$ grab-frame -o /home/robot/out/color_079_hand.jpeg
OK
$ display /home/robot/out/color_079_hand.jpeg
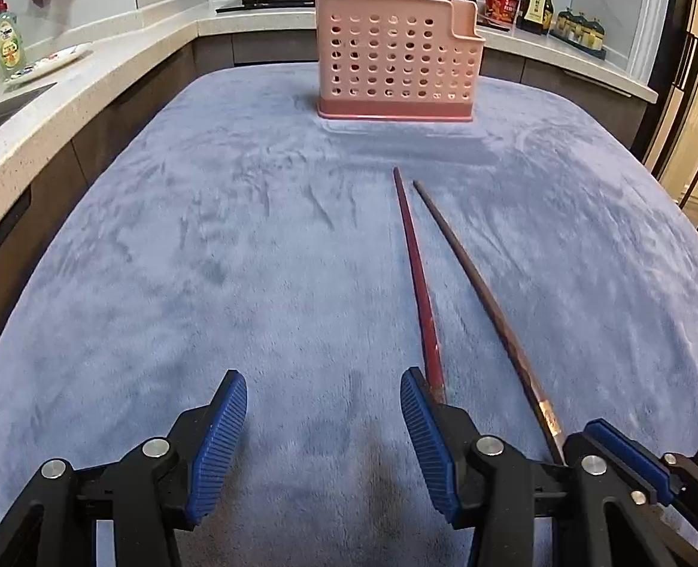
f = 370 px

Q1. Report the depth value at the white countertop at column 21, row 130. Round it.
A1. 0.24 meters

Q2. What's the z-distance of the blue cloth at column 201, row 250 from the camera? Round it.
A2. 0.24 meters

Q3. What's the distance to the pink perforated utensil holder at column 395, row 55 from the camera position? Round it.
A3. 0.33 meters

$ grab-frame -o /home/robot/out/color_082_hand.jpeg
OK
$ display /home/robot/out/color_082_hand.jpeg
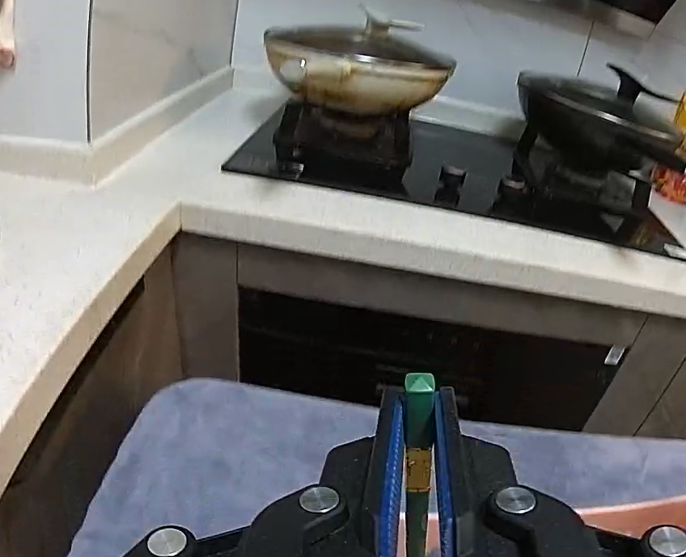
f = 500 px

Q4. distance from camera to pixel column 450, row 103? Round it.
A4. 1.06 meters

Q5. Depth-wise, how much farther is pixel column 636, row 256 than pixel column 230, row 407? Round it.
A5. 0.22 meters

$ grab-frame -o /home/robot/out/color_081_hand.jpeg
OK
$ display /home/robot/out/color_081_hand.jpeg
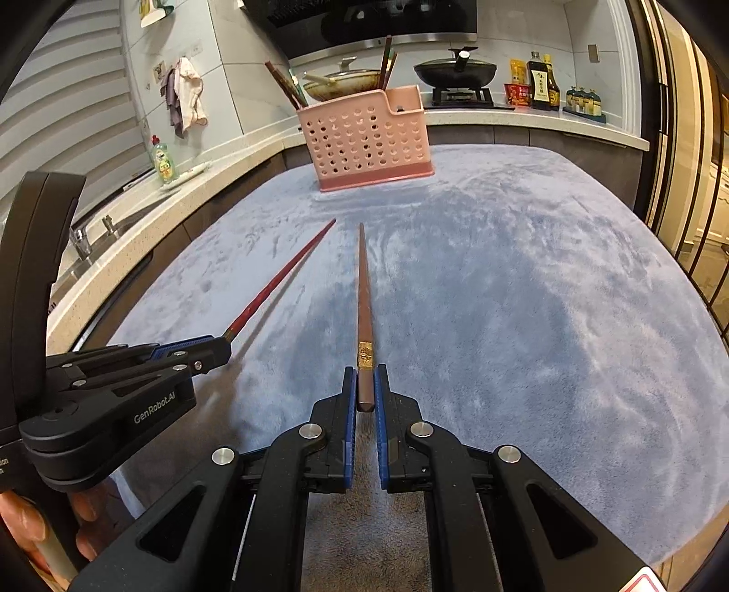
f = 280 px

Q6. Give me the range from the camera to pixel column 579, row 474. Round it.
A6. 0.09 meters

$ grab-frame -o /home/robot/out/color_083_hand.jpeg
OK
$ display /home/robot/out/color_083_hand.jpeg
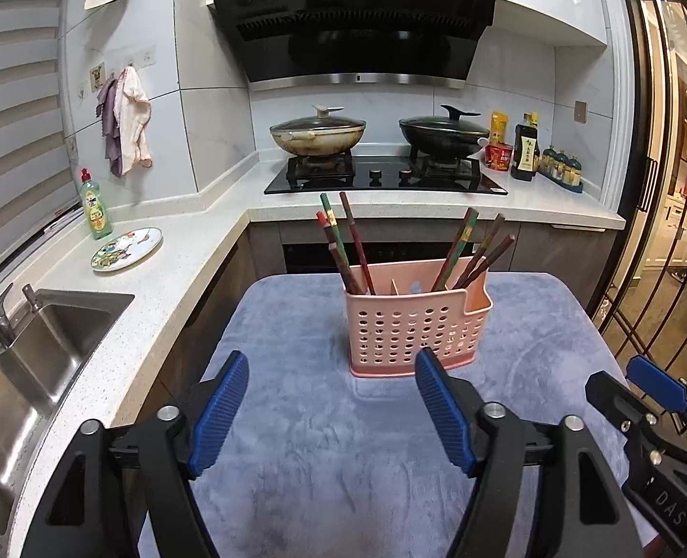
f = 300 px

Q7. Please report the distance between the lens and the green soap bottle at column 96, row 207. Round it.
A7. 0.63 meters

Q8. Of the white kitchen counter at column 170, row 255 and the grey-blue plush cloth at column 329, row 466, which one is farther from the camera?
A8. the white kitchen counter

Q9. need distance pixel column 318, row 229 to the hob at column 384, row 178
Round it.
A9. 0.29 meters

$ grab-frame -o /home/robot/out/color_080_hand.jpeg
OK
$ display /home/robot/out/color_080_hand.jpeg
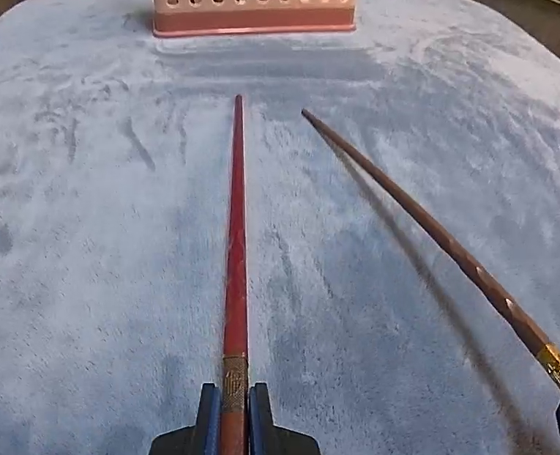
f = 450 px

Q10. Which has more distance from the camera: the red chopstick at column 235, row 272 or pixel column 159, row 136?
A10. pixel column 159, row 136

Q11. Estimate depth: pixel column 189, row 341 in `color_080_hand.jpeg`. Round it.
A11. 0.16 meters

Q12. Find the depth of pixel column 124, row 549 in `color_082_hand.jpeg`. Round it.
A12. 0.31 meters

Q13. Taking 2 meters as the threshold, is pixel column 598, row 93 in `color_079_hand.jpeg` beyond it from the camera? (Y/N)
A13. N

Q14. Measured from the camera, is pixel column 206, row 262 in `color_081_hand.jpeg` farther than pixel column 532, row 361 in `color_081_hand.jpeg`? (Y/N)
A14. Y

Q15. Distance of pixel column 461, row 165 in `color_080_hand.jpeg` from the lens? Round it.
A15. 0.26 meters

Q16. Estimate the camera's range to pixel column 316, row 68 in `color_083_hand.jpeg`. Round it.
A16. 0.93 meters

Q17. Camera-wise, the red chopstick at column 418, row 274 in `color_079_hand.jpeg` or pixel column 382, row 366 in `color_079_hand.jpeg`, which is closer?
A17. pixel column 382, row 366 in `color_079_hand.jpeg`

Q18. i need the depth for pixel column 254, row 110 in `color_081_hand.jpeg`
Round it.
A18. 0.82 meters

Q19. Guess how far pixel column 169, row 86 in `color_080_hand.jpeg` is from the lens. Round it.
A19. 0.29 meters

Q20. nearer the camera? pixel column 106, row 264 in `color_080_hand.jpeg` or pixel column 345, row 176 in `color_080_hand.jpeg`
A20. pixel column 106, row 264 in `color_080_hand.jpeg`

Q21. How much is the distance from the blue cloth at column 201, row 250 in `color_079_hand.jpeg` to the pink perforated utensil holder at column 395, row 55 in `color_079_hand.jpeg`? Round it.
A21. 0.28 meters

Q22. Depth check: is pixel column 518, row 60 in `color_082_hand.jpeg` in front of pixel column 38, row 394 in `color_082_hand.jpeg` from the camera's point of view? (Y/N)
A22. N

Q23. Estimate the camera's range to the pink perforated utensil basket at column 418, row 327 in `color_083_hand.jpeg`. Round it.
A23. 0.34 meters

